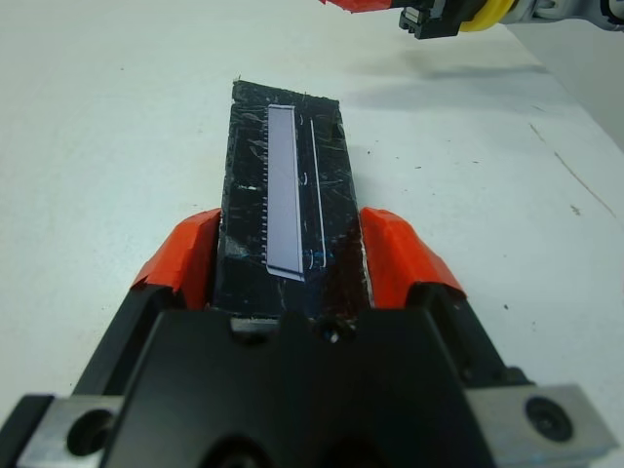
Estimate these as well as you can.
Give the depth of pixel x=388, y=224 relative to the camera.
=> 102 mm.
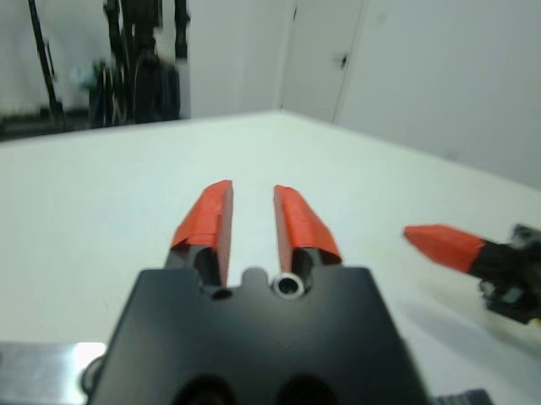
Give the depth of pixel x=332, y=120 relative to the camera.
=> 2386 mm.
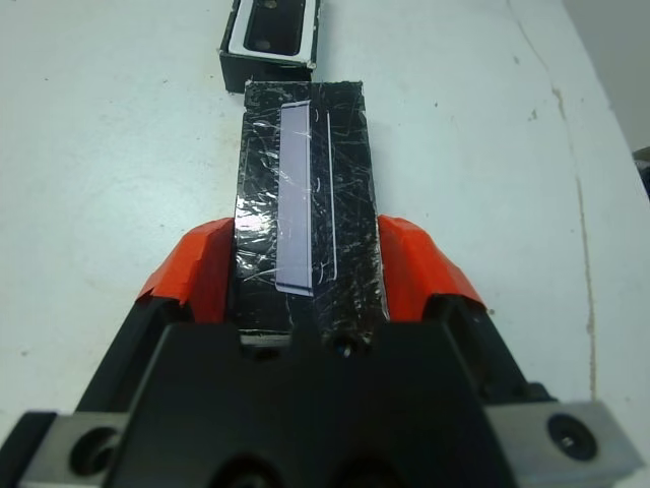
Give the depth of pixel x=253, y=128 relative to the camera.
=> 135 mm.
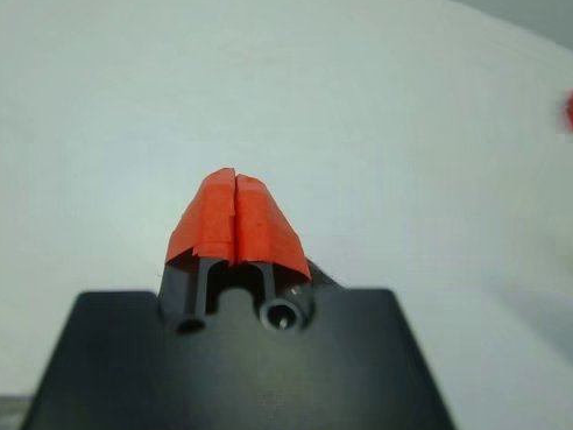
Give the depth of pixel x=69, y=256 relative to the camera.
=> 123 mm.
